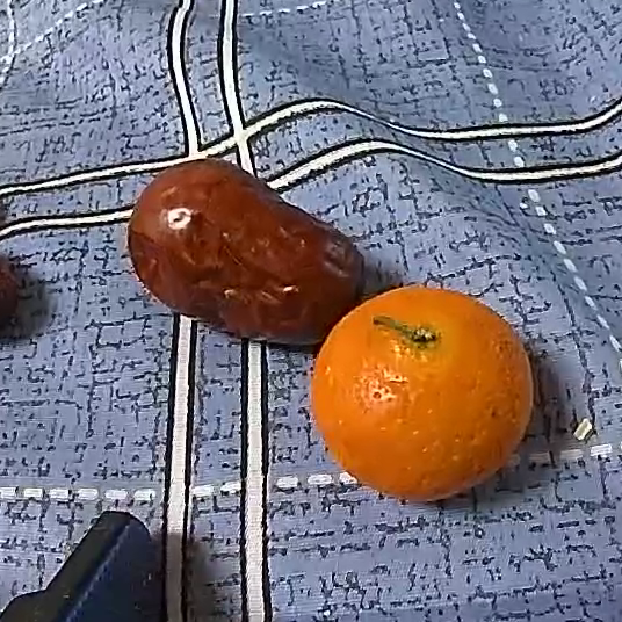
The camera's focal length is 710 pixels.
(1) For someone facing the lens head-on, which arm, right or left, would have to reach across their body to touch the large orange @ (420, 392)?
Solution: Right.
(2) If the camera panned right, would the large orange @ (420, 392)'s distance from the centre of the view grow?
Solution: No.
